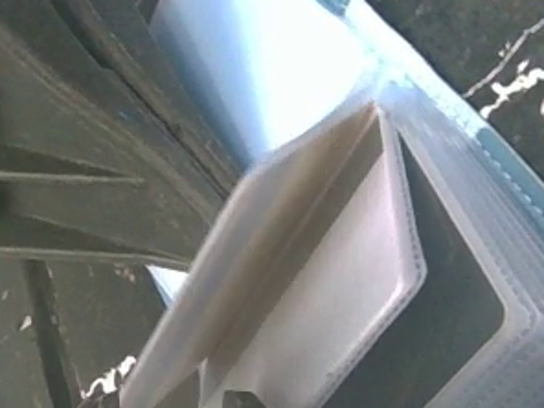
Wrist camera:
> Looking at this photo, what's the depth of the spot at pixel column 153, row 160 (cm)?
17.8 centimeters
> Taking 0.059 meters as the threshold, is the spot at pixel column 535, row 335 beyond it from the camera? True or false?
true
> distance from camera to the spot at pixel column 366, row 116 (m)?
0.155 meters
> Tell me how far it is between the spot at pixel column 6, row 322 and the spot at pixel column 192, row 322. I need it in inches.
8.5 inches
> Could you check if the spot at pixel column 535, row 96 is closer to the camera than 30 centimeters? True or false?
true
